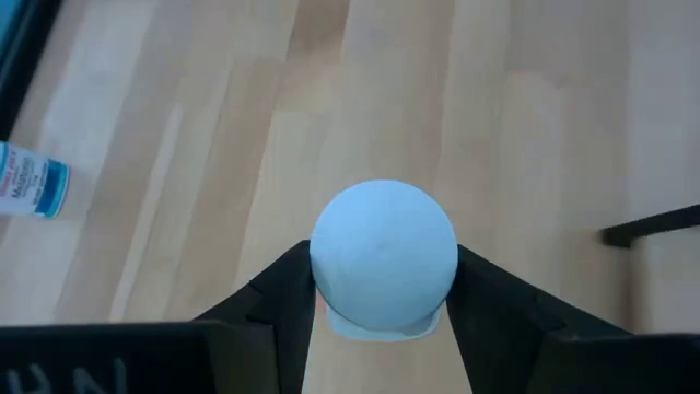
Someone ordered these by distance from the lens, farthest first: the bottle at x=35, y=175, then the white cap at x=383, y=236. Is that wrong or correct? correct
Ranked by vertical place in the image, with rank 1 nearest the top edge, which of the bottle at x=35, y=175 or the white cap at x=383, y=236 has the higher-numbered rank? the white cap
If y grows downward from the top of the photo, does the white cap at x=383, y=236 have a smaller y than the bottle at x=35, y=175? no
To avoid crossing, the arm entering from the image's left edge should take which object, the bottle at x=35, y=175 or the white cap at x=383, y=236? the bottle
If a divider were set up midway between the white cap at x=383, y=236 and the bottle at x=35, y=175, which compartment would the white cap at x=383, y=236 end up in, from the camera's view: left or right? right
